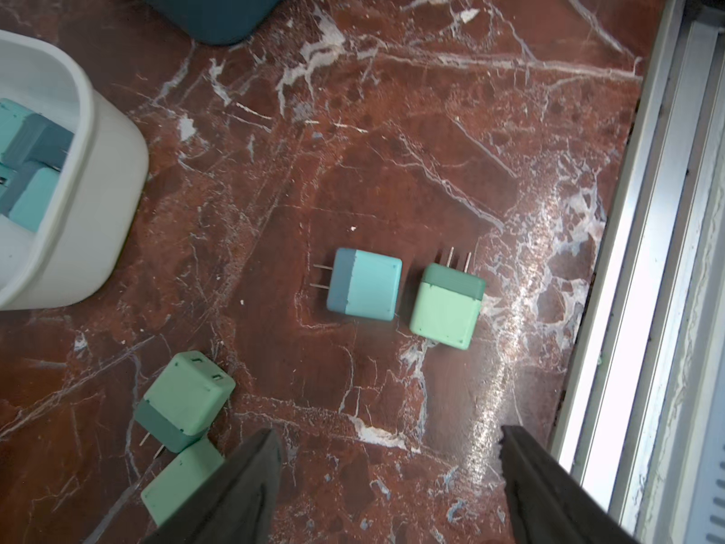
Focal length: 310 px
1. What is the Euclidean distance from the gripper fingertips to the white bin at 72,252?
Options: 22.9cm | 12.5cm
22.9cm
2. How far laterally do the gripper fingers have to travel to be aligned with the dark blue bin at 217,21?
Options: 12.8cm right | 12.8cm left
12.8cm left
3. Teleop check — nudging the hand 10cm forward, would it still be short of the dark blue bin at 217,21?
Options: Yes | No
Yes
